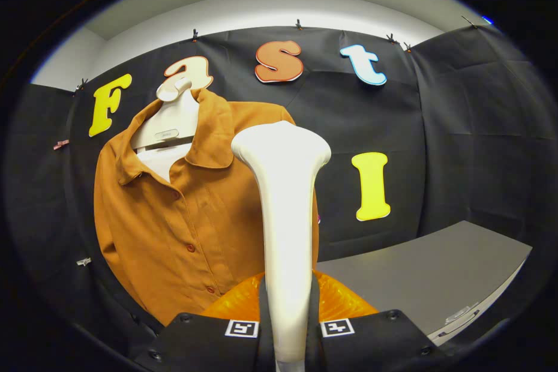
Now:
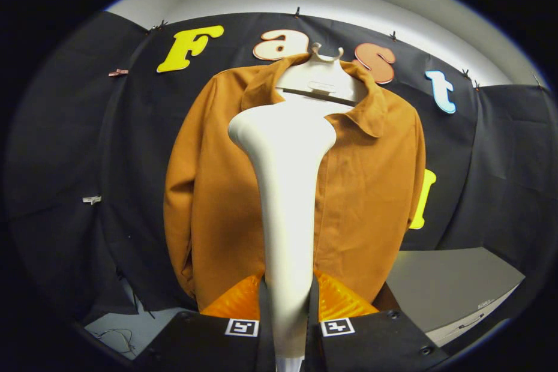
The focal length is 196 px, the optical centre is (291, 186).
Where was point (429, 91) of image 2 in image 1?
[349, 69]
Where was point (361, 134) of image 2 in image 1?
[208, 170]
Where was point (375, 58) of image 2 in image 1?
[279, 55]
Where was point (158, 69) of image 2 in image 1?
[89, 134]
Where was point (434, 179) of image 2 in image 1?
[385, 159]
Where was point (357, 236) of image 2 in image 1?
[249, 269]
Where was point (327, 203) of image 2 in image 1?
[203, 244]
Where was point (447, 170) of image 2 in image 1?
[399, 144]
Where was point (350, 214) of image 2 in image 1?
[230, 250]
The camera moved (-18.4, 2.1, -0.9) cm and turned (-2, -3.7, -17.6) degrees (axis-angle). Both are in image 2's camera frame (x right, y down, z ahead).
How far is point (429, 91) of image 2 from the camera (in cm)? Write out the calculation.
Same point in image 1: (349, 69)
Lens distortion: too large to triangulate
Depth ≈ 61.6 cm
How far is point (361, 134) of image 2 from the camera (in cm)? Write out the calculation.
Same point in image 1: (208, 170)
Lens distortion: too large to triangulate
Depth ≈ 26.3 cm
